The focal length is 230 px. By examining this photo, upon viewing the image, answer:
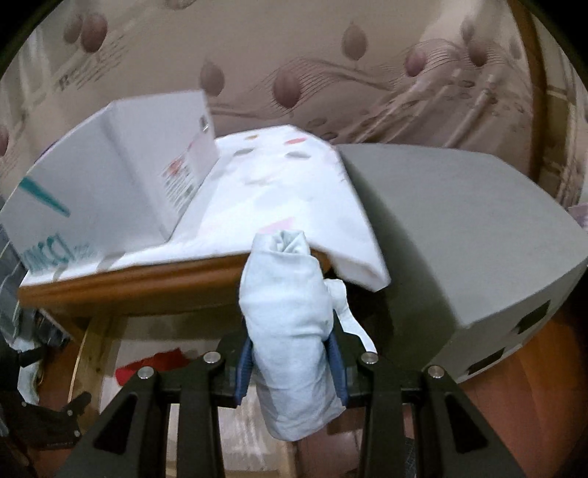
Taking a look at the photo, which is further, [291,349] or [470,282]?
[470,282]

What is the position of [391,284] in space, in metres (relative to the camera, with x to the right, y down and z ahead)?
(0.106, 0.032, 0.219)

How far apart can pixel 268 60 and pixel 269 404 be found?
501mm

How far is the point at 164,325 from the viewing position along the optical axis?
357mm

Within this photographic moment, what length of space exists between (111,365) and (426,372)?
480 mm

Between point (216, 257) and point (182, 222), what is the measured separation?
6.7 centimetres

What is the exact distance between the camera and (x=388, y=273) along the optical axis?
0.223 m

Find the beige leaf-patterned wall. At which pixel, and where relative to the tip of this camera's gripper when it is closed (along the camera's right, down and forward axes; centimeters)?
(312, 74), offset (4.4, -39.1, 21.2)

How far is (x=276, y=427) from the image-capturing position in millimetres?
86

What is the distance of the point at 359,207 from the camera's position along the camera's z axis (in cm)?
22.4

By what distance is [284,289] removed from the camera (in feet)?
0.312

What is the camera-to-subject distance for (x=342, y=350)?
8.2cm

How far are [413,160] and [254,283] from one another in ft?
1.178

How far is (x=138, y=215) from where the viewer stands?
0.451ft

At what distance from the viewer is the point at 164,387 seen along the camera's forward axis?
6.3cm

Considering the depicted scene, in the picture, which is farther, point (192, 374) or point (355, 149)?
point (355, 149)

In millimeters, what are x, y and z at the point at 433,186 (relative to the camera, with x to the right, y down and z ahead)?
(189, -88, 244)

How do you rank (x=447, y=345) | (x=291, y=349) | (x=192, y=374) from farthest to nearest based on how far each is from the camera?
(x=447, y=345) → (x=291, y=349) → (x=192, y=374)
